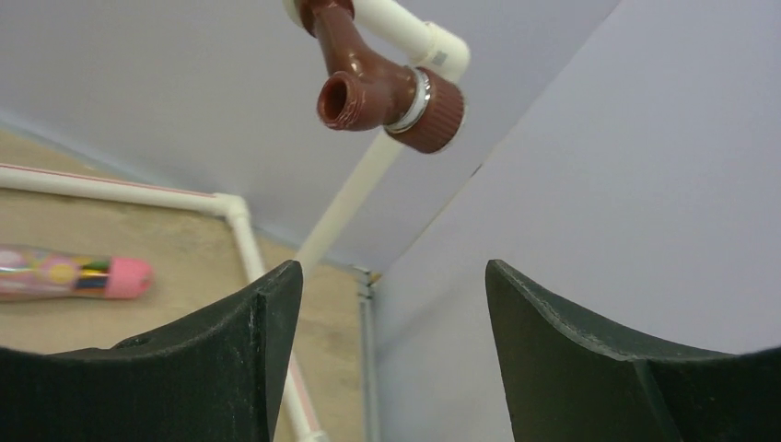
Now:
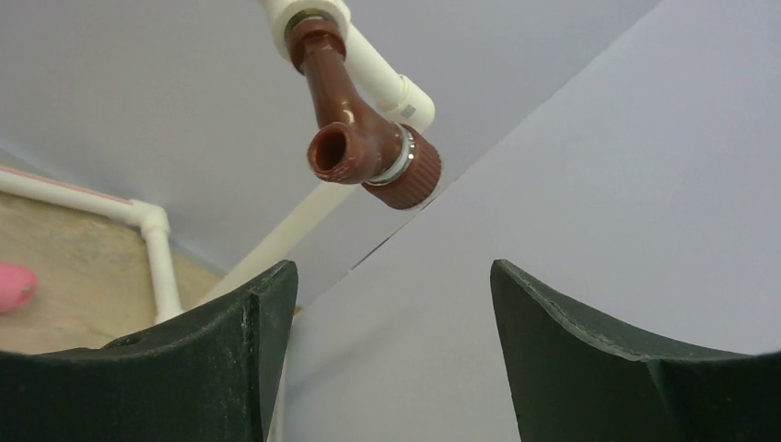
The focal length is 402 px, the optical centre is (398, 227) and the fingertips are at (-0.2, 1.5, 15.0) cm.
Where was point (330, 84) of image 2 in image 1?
[337, 39]
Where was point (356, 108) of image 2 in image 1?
[364, 58]
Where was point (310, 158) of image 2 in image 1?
[320, 111]
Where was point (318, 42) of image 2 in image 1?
[323, 2]
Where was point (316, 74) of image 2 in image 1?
[324, 33]
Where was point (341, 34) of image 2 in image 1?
out of view
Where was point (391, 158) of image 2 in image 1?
[406, 101]
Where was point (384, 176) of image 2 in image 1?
[404, 121]
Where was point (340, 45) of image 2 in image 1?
[345, 1]
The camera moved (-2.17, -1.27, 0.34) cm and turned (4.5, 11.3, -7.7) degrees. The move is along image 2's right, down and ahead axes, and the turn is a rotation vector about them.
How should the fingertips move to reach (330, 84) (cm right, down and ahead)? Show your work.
Match in image 1: (337, 39)
Lens distortion: small
With the camera's turn undone = (337, 39) rotated by (-4.5, -11.3, 7.7) degrees = (281, 57)
Disparity in x = 281 - 330 = -49 px
Pixels from centre = 281 - 398 = -117 px
Depth = (focal length * move right - pixels from centre * move ahead) / disparity = (402 * (-2.17) - (-117) * 0.34) / (-49) = (-872.34 - (-39.78)) / (-49) = -832.56 / (-49) = 17.0 cm
Right of the camera = (x - centre x) * depth / focal length = (330 - 398) * 17.0 / 402 = -2.9 cm
Down from the camera = (y - centre y) * depth / focal length = (84 - 227) * 17.0 / 402 = -6.0 cm
From the fingertips = (right, down, depth) - fingertips = (-2.9, -6.0, 17.0) - (-0.2, 1.5, 15.0) = (-2.7, -7.5, 2.0) cm
Would the fingertips close on that exact spot? no
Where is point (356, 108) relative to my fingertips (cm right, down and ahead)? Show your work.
Match in image 1: (364, 58)
Lens distortion: small
With the camera's turn undone = (364, 58) rotated by (-4.5, -11.3, 7.7) degrees = (306, 81)
Disparity in x = 306 - 356 = -50 px
Pixels from centre = 306 - 398 = -92 px
Depth = (focal length * move right - pixels from centre * move ahead) / disparity = (402 * (-2.17) - (-92) * 0.34) / (-50) = (-872.34 - (-31.28)) / (-50) = -841.06 / (-50) = 16.8 cm
Right of the camera = (x - centre x) * depth / focal length = (356 - 398) * 16.8 / 402 = -1.8 cm
Down from the camera = (y - centre y) * depth / focal length = (108 - 227) * 16.8 / 402 = -5.0 cm
From the fingertips = (right, down, depth) - fingertips = (-1.8, -5.0, 16.8) - (-0.2, 1.5, 15.0) = (-1.6, -6.5, 1.8) cm
Would the fingertips close on that exact spot? no
